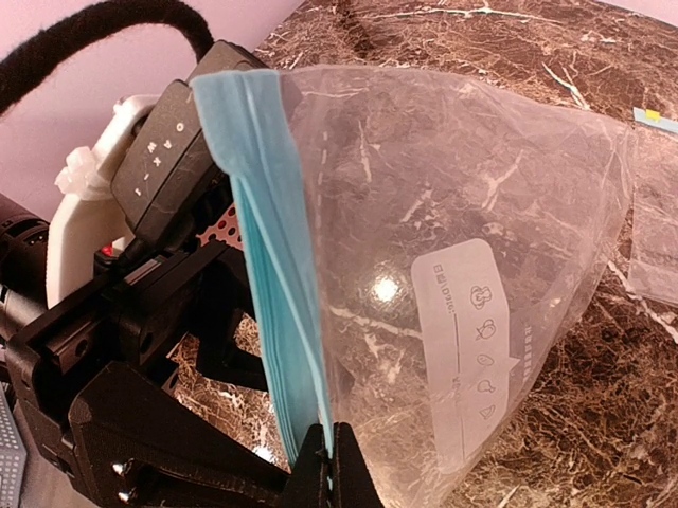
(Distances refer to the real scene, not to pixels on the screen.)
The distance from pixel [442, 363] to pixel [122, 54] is 60 cm.
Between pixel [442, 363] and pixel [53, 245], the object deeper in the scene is pixel [442, 363].
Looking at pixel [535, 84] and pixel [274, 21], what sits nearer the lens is pixel [535, 84].
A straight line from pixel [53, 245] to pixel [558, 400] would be 28 cm long.
